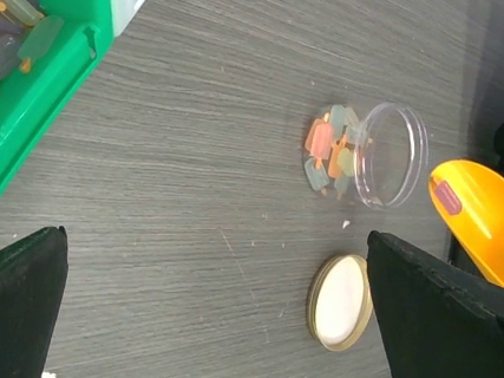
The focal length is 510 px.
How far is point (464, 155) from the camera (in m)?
0.60
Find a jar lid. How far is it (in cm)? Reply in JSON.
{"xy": [340, 307], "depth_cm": 45.6}
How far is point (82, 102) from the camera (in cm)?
28.1
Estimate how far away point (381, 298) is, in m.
0.14
